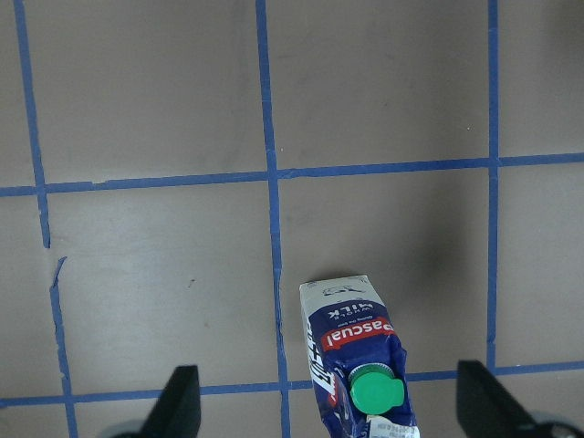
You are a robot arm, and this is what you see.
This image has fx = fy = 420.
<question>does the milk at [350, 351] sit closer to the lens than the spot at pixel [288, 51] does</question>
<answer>Yes.</answer>
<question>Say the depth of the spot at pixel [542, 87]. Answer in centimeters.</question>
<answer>Around 44.6 cm.</answer>
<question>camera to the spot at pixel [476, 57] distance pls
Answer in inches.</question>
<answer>Around 17.3 in.</answer>
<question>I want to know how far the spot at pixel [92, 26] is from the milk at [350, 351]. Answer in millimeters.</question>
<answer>Around 398 mm.</answer>
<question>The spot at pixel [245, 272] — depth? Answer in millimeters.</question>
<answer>Around 466 mm.</answer>
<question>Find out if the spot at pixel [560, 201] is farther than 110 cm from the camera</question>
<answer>No.</answer>
